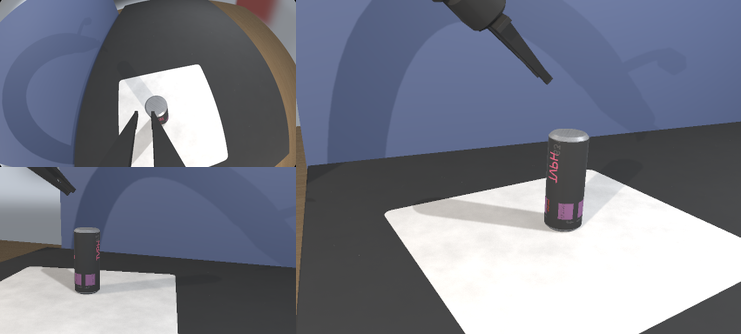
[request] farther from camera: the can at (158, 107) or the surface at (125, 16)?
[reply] The surface at (125, 16)
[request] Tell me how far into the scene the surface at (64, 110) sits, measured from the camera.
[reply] Approximately 43.8 centimeters
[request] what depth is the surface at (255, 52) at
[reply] Approximately 37.9 centimeters
